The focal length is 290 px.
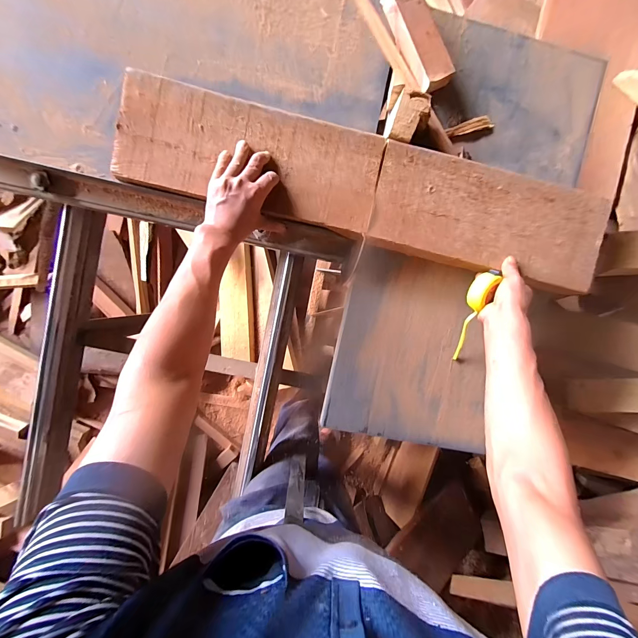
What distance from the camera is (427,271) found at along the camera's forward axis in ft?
1.858

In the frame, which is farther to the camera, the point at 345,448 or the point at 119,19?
the point at 345,448

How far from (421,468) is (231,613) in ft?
3.728

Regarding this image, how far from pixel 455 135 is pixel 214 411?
1.250 m

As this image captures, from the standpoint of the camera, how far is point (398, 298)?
570 millimetres

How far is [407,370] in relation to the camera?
0.588 meters

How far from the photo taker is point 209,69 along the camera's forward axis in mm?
512

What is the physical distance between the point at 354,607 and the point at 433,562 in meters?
1.177

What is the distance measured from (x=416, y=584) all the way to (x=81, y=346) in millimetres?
722

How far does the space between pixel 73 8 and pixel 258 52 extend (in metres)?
0.313

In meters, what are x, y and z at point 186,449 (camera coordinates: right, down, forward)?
(-0.519, 0.512, 1.144)

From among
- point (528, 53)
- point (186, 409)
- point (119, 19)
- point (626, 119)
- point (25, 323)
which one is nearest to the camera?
point (186, 409)

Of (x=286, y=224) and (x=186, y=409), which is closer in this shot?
(x=186, y=409)

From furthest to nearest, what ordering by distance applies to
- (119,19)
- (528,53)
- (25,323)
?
1. (25,323)
2. (528,53)
3. (119,19)

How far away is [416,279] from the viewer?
1.862 feet

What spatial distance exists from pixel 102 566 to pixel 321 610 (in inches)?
6.88

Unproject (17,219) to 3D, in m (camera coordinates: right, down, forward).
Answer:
(-1.053, -0.348, 1.017)

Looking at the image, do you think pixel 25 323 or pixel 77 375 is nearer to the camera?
pixel 77 375

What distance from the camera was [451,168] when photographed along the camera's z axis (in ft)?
1.672

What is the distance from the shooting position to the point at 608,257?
77.8 centimetres

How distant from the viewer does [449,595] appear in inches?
42.63

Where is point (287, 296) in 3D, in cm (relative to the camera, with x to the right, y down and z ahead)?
(-6.6, -4.6, 60.6)

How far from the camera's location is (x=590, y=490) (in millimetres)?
1141
